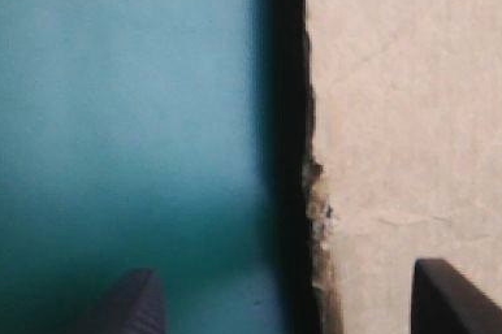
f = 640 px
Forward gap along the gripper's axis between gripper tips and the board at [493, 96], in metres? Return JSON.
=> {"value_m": 0.07}
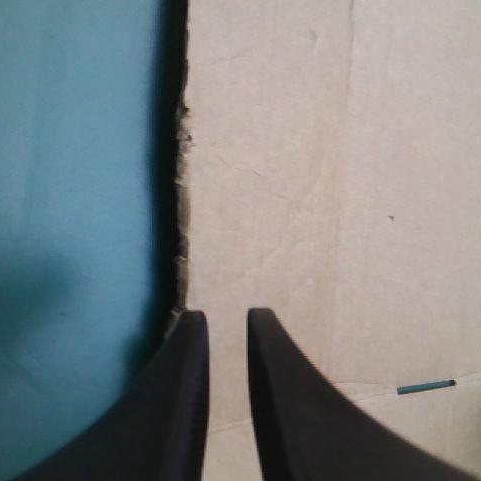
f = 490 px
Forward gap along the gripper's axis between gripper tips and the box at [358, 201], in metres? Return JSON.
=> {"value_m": 0.14}
